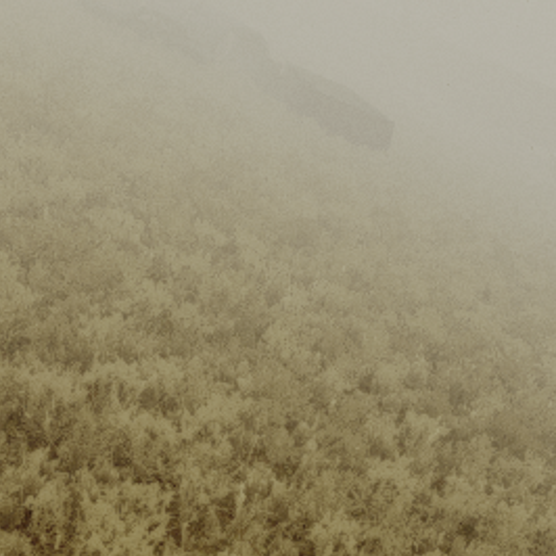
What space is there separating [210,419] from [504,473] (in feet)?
11.3

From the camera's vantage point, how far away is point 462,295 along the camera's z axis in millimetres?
11909

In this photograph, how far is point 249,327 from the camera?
28.2 ft

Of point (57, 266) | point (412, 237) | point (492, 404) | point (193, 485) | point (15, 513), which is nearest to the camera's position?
point (15, 513)

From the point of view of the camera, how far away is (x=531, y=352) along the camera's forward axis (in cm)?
1130

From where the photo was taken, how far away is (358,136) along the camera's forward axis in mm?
23836

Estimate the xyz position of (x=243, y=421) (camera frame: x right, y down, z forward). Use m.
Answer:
(-0.31, 1.44, 6.71)

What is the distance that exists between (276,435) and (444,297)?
5422 millimetres

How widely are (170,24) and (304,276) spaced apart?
686 inches

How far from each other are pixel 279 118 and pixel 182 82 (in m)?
3.50

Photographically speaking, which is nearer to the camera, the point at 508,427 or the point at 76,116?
the point at 508,427

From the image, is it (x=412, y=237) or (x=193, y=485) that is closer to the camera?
(x=193, y=485)

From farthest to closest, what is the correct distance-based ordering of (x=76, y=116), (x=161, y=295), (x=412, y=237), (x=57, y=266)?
1. (x=412, y=237)
2. (x=76, y=116)
3. (x=161, y=295)
4. (x=57, y=266)

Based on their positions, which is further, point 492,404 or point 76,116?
point 76,116

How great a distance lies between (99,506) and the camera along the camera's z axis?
14.6 ft

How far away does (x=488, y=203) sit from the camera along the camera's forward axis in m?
21.5

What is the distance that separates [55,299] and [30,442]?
1783 mm

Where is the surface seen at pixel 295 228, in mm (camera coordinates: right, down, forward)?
(379, -798, 11579)

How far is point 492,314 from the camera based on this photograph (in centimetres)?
1203

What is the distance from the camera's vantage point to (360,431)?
6855 millimetres

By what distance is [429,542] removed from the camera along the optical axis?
5.81 metres

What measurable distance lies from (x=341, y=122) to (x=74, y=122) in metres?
12.6
